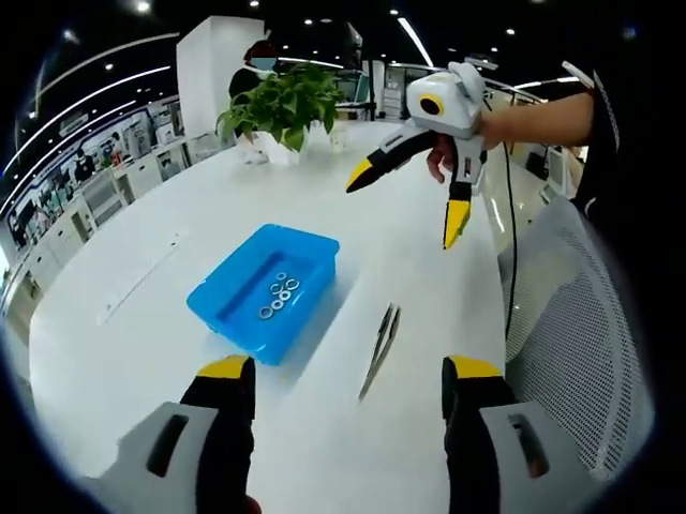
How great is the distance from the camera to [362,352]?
0.734 ft

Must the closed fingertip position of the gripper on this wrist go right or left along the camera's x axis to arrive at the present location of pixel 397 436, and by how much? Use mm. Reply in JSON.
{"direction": "right", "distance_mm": 41}

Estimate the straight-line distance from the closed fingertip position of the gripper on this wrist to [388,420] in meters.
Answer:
0.11

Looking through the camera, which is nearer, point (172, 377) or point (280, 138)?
point (172, 377)

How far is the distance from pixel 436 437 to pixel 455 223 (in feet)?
0.69

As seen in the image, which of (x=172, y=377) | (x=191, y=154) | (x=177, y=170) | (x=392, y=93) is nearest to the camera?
(x=172, y=377)

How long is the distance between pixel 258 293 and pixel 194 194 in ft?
1.66

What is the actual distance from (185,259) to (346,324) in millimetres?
310

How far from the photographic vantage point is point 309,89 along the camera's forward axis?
50.8 cm

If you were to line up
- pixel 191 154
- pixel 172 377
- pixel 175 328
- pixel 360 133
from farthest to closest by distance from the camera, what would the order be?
pixel 191 154, pixel 360 133, pixel 175 328, pixel 172 377

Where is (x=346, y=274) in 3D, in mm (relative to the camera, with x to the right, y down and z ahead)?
(-1, 22, 312)

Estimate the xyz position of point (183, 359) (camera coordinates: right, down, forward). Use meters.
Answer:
(-0.196, 0.121, 0.198)

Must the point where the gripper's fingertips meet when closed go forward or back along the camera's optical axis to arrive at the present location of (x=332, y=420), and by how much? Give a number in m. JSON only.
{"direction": "forward", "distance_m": 0.053}

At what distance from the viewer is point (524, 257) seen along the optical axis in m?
0.29

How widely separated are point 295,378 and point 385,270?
0.619 ft

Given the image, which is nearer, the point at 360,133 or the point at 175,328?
the point at 175,328

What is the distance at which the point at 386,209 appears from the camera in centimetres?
44.9

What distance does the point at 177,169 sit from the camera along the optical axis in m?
2.59

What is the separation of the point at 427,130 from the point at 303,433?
1.137ft

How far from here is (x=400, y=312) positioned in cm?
26.3

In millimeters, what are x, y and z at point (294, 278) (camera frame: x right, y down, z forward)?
(-73, 28, 301)

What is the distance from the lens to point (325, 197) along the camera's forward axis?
0.49 metres

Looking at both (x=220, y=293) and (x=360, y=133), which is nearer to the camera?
(x=220, y=293)

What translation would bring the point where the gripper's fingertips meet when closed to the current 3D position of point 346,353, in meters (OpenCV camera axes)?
(-0.005, 0.042, 0.107)

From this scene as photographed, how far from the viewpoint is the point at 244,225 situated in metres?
0.41

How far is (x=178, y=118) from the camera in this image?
91.83 inches

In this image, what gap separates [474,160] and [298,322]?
0.26m
